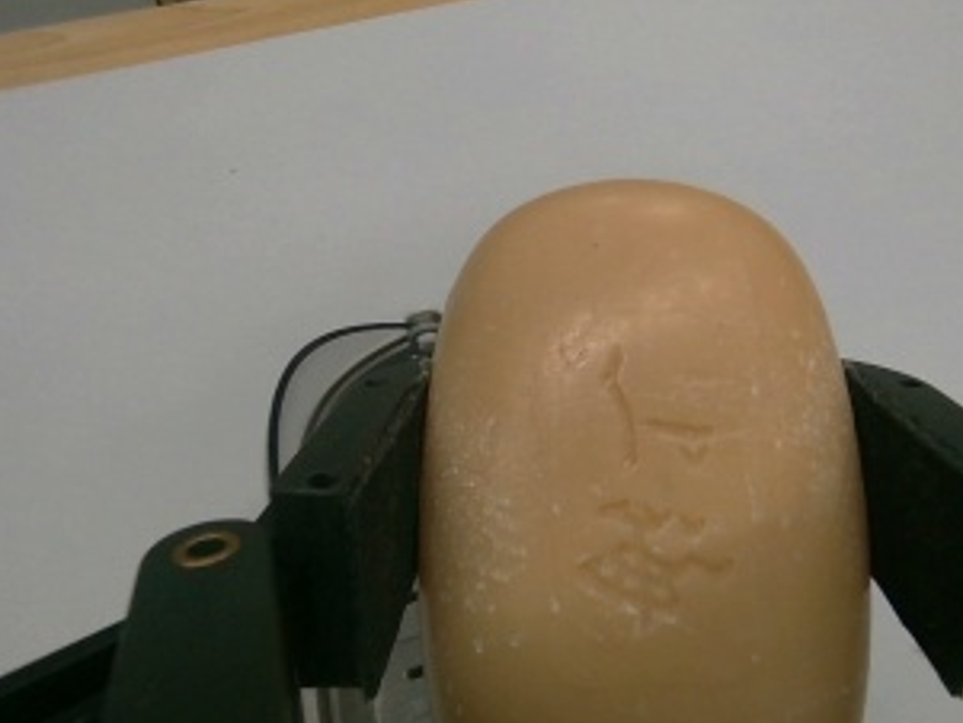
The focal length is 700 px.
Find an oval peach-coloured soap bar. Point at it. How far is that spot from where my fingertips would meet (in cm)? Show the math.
Where the fingertips would meet: pixel (623, 411), depth ≈ 11.2 cm
Oval peach-coloured soap bar: pixel (641, 535), depth ≈ 7.3 cm
Ahead = object depth - fingertip depth = 7.3 - 11.2 = -3.9 cm
Right of the fingertips ≈ -0.2 cm
Down from the fingertips ≈ 1.1 cm
Total distance = sqrt(ahead^2 + right^2 + down^2) = sqrt((-3.9)^2 + (-0.2)^2 + 1.1^2) = 4.1 cm
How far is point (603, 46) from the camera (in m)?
0.310
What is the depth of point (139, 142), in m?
0.269
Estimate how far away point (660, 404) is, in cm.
7.8
